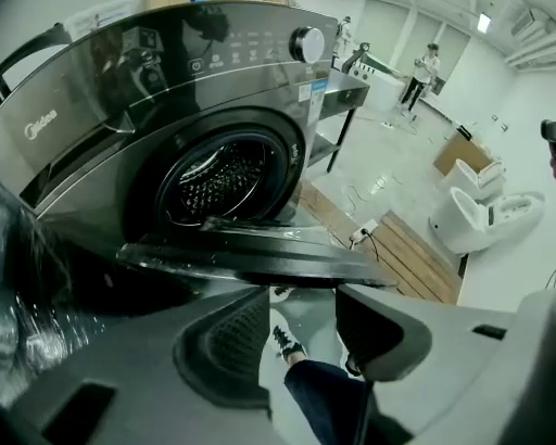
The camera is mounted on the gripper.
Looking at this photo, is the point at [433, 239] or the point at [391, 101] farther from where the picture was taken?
The point at [391, 101] is farther.

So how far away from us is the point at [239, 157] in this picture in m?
About 0.54 m.

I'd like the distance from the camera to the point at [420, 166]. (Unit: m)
Roughly 1.64 m from the viewpoint.

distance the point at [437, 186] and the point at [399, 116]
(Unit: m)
Around 1.75 m, point to point.

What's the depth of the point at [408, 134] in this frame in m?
Around 1.98 m.

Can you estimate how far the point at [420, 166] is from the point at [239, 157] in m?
Around 2.39 m, point to point.

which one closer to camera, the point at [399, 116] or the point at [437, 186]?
The point at [437, 186] is closest.

